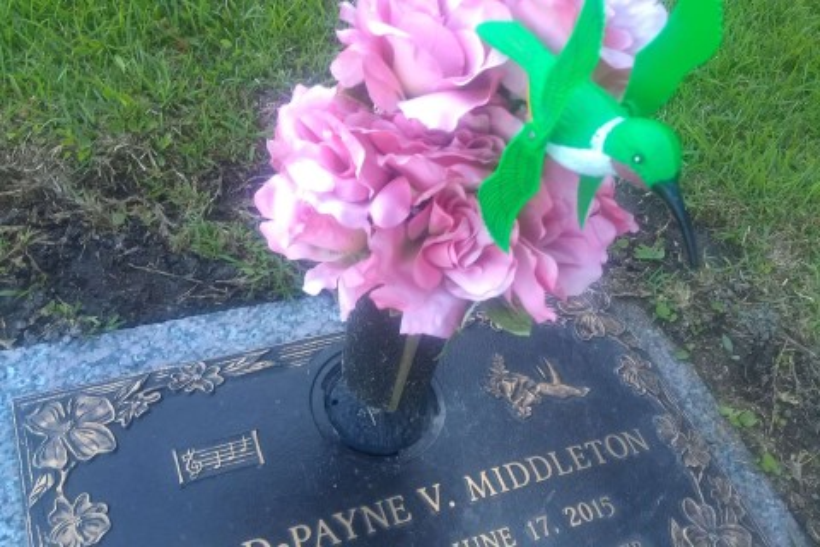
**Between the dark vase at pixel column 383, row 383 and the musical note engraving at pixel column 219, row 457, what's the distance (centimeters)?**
15.6 cm

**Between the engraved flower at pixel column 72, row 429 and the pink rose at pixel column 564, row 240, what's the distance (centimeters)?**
47.9 cm

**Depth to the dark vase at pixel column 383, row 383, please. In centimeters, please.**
114.9 cm

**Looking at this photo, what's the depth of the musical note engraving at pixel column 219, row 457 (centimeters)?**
117.3 cm

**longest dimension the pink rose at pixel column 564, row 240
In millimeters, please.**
105 mm

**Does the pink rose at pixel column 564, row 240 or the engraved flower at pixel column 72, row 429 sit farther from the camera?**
the engraved flower

